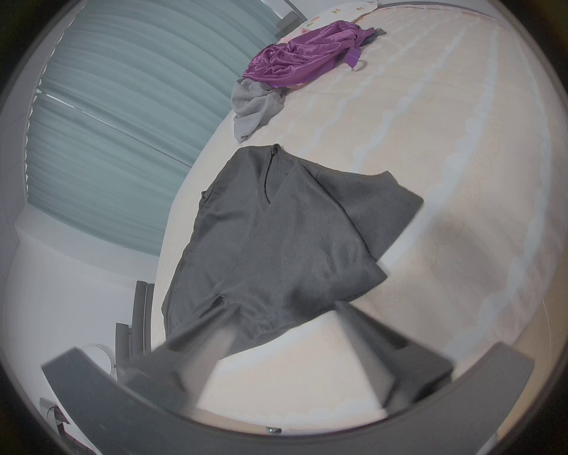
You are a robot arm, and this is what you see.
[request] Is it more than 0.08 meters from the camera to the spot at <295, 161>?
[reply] yes
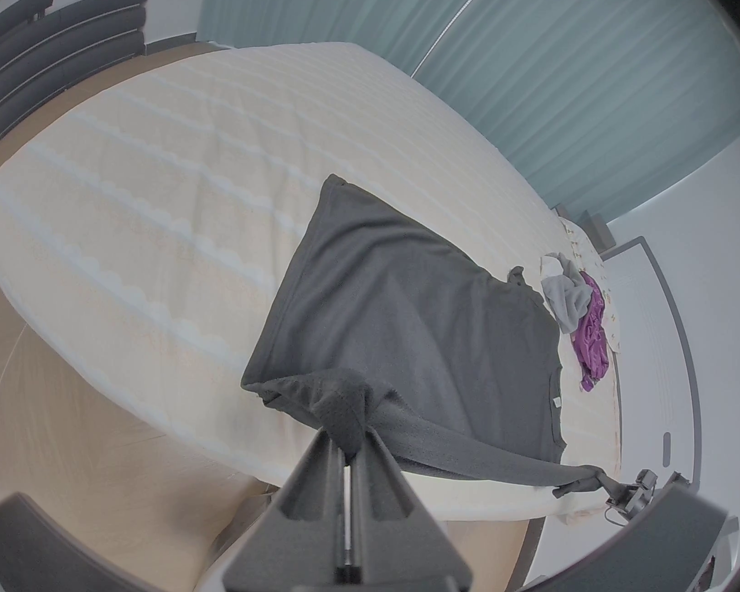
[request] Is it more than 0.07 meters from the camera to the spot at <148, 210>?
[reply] yes
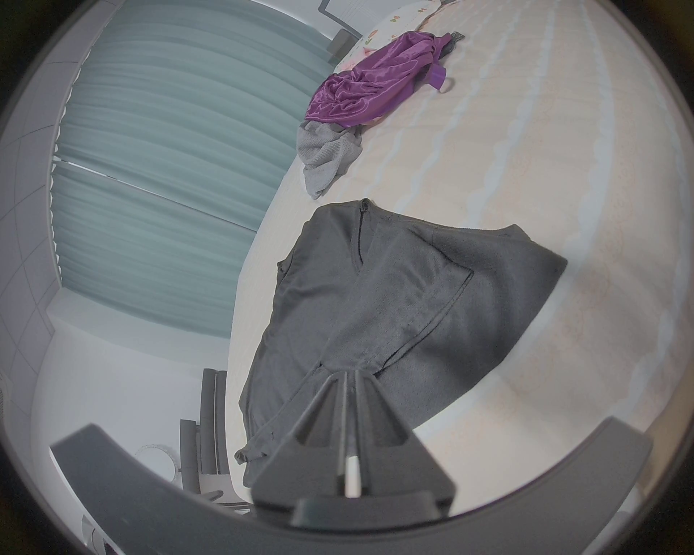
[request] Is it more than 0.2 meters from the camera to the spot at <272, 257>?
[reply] yes
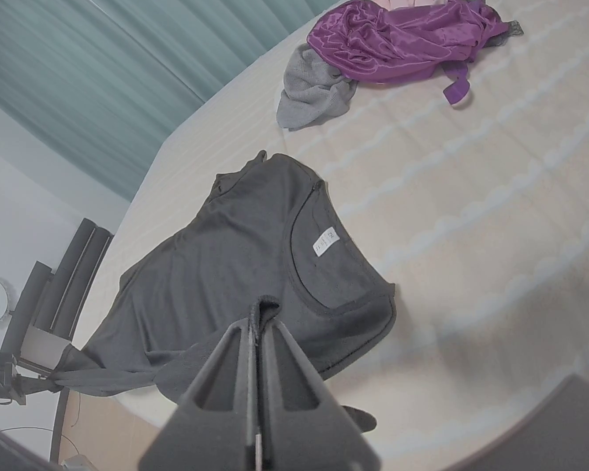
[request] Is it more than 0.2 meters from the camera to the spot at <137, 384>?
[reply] yes
